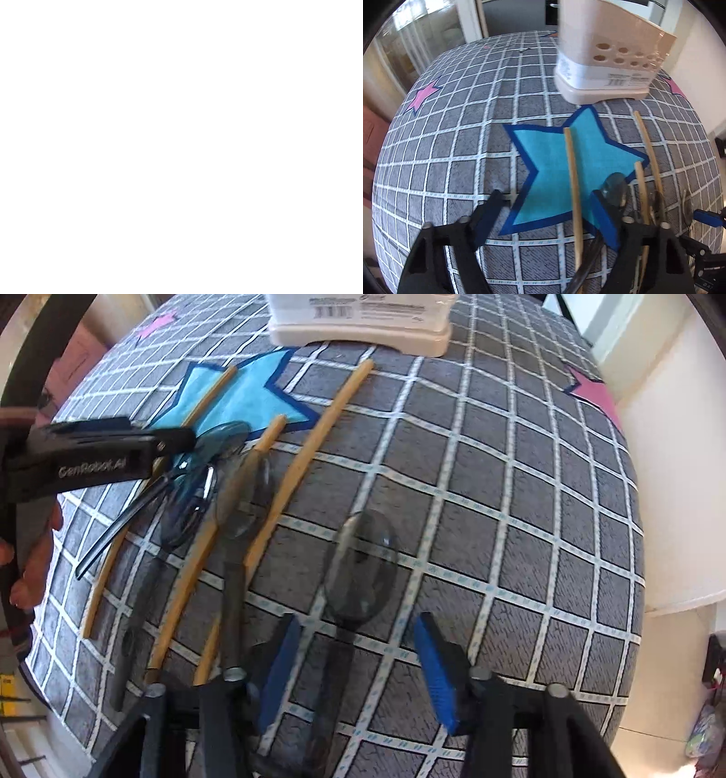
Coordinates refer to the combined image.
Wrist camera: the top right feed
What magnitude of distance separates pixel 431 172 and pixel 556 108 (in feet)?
0.559

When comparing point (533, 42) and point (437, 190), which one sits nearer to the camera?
point (437, 190)

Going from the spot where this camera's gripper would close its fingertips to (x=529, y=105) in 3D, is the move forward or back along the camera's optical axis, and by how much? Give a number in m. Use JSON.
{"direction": "forward", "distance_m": 0.032}

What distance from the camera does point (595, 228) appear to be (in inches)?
4.18

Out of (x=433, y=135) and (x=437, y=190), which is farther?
(x=433, y=135)

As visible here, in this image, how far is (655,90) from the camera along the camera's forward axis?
0.194 meters

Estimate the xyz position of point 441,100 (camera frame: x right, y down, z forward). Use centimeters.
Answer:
(-18.0, -9.4, 17.8)

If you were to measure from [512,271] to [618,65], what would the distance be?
23.1 centimetres

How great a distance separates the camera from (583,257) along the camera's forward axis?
0.310 feet

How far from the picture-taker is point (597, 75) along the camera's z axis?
128 mm

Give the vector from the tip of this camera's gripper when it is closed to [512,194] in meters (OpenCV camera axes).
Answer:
(-0.030, 0.001, -0.011)

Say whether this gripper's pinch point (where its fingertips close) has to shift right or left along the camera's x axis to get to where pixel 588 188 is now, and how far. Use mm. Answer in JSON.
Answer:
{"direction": "right", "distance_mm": 39}

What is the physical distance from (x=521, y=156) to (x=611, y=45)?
14.3 cm

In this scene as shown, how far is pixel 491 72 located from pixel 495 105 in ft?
0.314

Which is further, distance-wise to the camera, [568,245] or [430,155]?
[430,155]

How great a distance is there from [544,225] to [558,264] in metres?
0.039

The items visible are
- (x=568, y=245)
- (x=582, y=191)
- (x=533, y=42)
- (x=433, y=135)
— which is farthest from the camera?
(x=533, y=42)

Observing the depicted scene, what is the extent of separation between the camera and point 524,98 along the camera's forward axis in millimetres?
169

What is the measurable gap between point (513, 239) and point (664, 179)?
0.178 meters

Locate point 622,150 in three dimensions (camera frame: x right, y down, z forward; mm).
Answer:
(84, -5, 138)

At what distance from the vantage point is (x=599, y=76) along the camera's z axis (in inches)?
5.09

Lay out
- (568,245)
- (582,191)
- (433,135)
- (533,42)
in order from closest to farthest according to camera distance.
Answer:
1. (568,245)
2. (582,191)
3. (433,135)
4. (533,42)

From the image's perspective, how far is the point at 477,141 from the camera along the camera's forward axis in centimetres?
14.2

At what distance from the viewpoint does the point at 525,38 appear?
280 millimetres

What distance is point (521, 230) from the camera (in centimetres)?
10.6

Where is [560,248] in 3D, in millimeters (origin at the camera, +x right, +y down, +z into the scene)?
(12, 80, 99)

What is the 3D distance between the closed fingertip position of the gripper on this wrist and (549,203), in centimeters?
1.6
